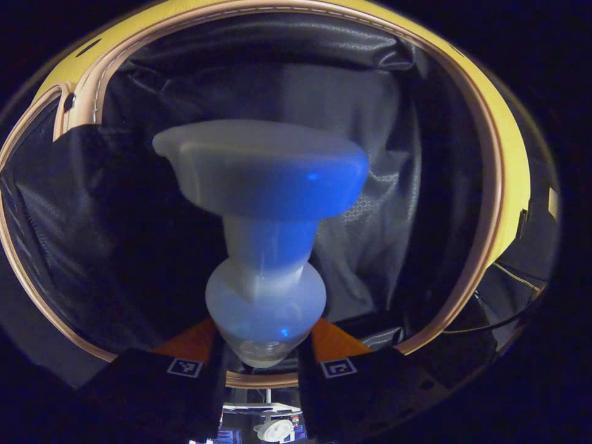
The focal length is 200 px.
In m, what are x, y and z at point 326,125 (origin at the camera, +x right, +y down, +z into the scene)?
(0.021, -0.068, 0.111)

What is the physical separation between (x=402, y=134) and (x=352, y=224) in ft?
0.306

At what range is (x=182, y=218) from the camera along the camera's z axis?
0.347ft

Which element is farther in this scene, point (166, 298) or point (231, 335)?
point (166, 298)

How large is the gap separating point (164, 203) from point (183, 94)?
8.1 centimetres

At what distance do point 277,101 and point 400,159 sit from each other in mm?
100

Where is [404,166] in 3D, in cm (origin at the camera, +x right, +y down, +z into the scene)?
(8.7, -4.9, 13.5)

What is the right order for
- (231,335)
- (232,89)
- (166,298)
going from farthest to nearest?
(166,298)
(232,89)
(231,335)

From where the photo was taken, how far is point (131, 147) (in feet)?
0.277

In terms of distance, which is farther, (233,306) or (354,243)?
(354,243)

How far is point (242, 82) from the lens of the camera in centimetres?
9.1

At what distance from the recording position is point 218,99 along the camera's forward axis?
0.092 metres

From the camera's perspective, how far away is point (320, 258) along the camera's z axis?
0.142 meters

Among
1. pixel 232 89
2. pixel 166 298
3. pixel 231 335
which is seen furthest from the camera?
pixel 166 298

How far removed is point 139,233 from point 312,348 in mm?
127

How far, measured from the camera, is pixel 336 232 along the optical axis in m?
0.141

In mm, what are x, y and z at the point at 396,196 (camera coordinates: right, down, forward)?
(81, -23, 143)

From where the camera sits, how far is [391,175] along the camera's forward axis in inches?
5.35

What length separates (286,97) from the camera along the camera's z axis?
0.101m

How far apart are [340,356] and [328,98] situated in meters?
0.164

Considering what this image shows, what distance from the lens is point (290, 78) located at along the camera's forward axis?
9.6 cm

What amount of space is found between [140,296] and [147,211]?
0.253 feet
